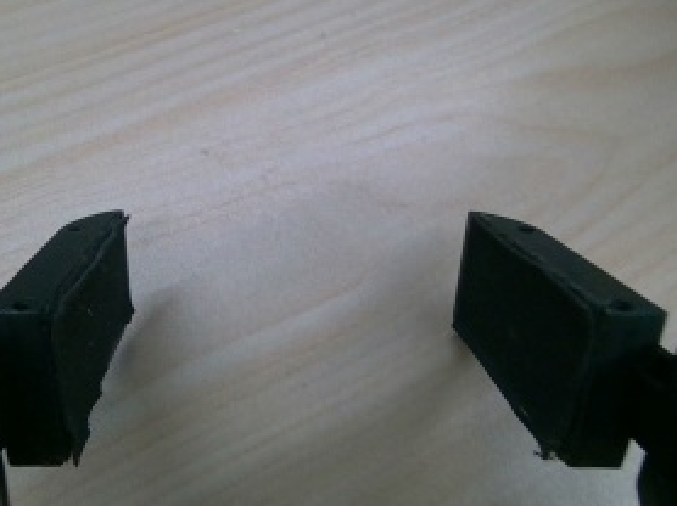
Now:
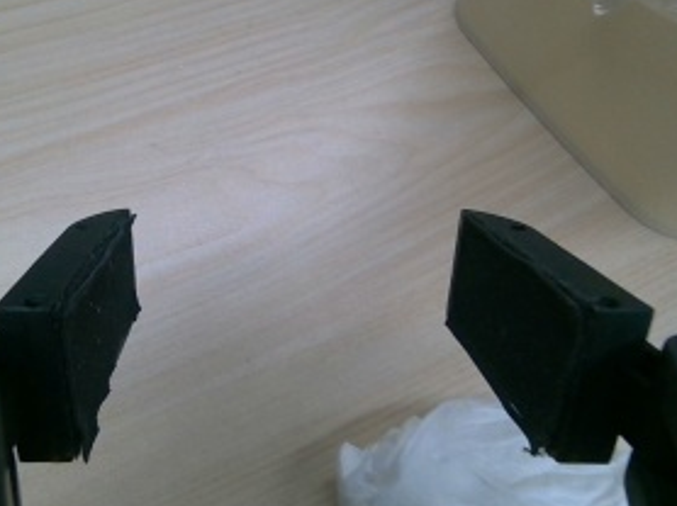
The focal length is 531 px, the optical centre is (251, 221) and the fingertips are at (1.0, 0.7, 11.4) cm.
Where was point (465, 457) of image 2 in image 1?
out of view
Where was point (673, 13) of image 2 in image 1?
out of view
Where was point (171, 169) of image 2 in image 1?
[236, 188]
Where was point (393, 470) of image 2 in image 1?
out of view
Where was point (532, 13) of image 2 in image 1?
out of view
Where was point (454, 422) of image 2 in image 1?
out of view
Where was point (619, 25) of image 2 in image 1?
out of view
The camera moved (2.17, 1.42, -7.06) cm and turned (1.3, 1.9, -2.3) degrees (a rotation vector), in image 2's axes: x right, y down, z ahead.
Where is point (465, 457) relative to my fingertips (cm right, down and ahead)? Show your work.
Match in image 1: out of view, so can't triangulate
Estimated depth ≈ 13.3 cm
Right of the camera = (x - centre x) · depth / focal length = (465 - 251) · 13.3 / 531 = 5.4 cm
Down from the camera = (y - centre y) · depth / focal length = (457 - 221) · 13.3 / 531 = 5.9 cm
Offset = (right, down, depth) - fingertips = (5.4, 5.9, 13.3) - (1.0, 0.7, 11.4) = (4.4, 5.2, 1.9) cm
If I closed now, would that point be between the fingertips? no
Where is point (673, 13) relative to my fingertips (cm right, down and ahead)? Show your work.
Match in image 1: out of view, so can't triangulate
Estimated depth ≈ 12.6 cm
Right of the camera = (x - centre x) · depth / focal length = (673 - 251) · 12.6 / 531 = 10.0 cm
Down from the camera = (y - centre y) · depth / focal length = (13 - 221) · 12.6 / 531 = -4.9 cm
Offset = (right, down, depth) - fingertips = (10.0, -4.9, 12.6) - (1.0, 0.7, 11.4) = (9.0, -5.6, 1.2) cm
If I closed now, would that point be between the fingertips? no
